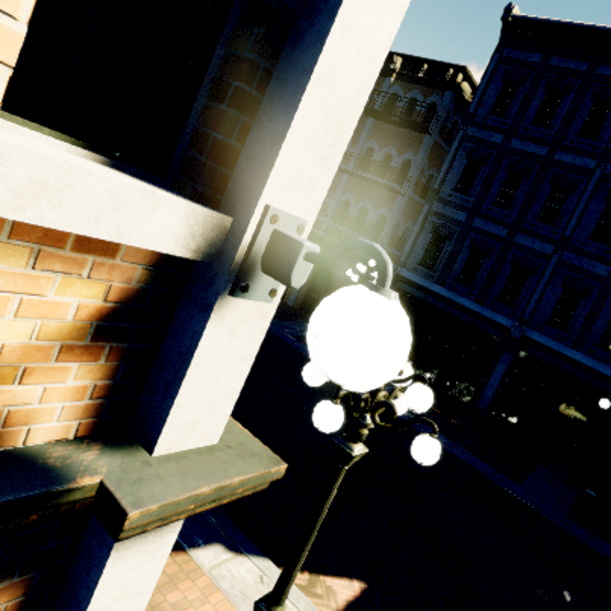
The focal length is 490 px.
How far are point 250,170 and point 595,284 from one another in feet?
52.1

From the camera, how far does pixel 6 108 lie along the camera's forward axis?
1.26 metres

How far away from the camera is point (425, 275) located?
58.4ft

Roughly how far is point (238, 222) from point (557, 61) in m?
18.3

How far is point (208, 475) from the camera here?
1.74m

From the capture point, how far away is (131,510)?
1.45 metres

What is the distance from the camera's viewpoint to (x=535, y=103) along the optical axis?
15920 millimetres

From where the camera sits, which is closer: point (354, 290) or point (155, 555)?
point (354, 290)

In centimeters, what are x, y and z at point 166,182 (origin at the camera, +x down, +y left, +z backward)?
(-41, 45, -162)

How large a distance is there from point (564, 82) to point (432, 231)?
660 cm

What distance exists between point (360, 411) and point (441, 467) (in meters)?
8.89

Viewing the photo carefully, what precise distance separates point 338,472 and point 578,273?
44.1 ft

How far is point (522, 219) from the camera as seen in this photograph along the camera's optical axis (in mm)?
15698

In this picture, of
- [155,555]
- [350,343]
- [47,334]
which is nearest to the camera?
[350,343]

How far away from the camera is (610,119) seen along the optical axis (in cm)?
1449

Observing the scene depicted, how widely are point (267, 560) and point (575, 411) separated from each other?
1329 cm

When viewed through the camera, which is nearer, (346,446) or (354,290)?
(354,290)

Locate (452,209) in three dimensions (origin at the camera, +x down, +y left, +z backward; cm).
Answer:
(-353, -543, -1725)

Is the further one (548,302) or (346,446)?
(548,302)

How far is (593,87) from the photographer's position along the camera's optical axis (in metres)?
14.9

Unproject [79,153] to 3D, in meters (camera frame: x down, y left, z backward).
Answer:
(-0.42, 0.62, -1.40)

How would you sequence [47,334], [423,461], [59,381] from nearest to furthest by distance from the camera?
1. [47,334]
2. [59,381]
3. [423,461]

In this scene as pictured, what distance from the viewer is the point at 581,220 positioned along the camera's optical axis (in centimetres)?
1480
